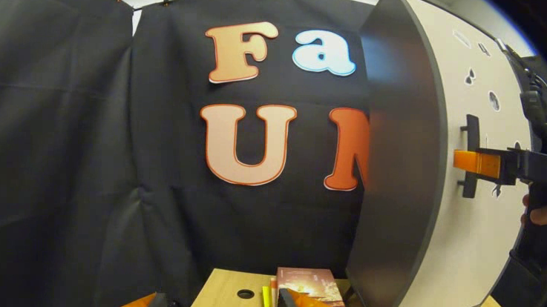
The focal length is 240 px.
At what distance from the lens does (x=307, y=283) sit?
55.7cm

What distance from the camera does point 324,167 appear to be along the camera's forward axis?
811 millimetres

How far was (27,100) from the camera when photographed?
1.122 ft

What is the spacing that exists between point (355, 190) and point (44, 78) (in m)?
1.07

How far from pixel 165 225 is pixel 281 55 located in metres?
0.87

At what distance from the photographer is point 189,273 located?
0.85 metres

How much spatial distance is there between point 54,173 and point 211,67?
69.0 centimetres

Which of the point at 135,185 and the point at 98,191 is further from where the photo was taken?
the point at 135,185

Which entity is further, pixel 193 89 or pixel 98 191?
pixel 193 89

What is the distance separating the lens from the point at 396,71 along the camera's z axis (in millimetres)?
457

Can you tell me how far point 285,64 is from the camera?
0.85 m

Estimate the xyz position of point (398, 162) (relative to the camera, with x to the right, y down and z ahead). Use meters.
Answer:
(0.274, 0.011, 0.469)

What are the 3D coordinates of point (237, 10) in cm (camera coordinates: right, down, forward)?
(-10.9, -74.0, 87.7)

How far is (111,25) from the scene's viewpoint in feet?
2.15

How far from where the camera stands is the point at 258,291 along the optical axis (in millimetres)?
654

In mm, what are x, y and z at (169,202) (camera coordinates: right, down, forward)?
(-391, 205, 816)

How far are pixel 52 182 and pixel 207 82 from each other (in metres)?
0.66

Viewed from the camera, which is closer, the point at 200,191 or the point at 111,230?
the point at 111,230

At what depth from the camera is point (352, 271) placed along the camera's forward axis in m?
0.59

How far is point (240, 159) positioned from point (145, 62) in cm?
59.2

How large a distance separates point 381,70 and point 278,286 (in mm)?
693
